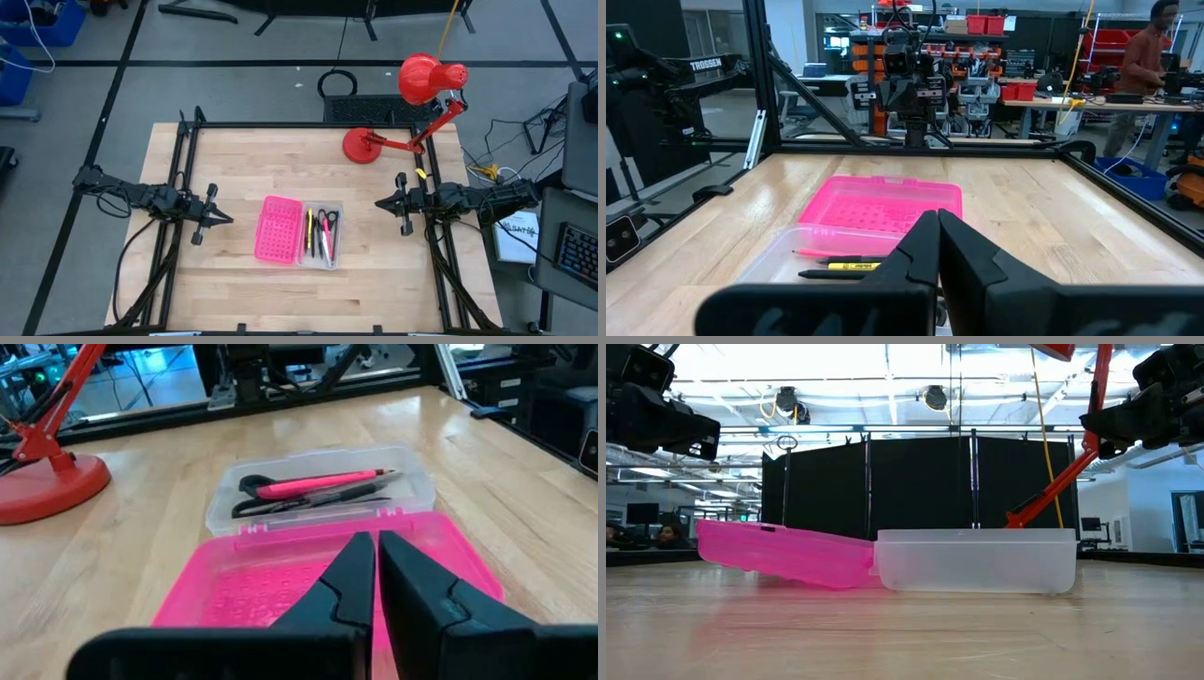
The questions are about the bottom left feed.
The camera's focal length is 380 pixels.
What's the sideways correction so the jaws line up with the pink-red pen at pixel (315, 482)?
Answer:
Left by 0.034 m
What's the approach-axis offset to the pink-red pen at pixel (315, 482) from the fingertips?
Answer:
0.284 m
